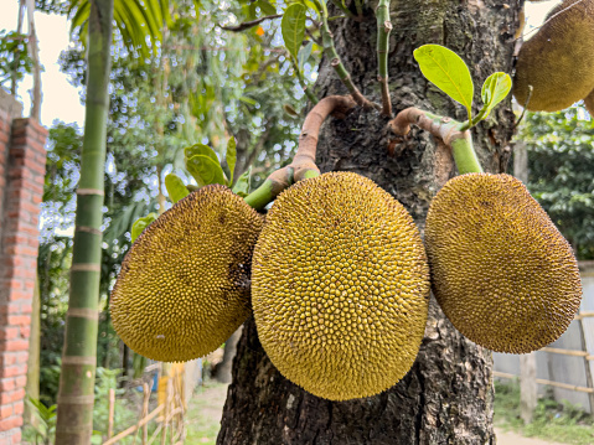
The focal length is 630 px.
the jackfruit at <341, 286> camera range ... 884 millimeters
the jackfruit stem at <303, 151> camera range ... 1138 millimeters
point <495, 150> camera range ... 1274 millimeters
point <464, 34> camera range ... 1266 millimeters
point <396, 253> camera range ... 923 millimeters
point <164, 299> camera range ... 989 millimeters
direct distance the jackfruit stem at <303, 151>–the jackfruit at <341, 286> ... 339 millimeters
